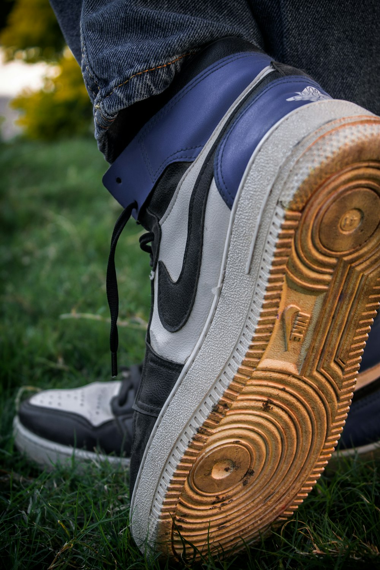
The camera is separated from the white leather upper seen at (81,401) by 577 millimetres.
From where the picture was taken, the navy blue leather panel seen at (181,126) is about 445 millimetres away.
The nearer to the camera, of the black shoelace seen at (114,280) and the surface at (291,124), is the surface at (291,124).
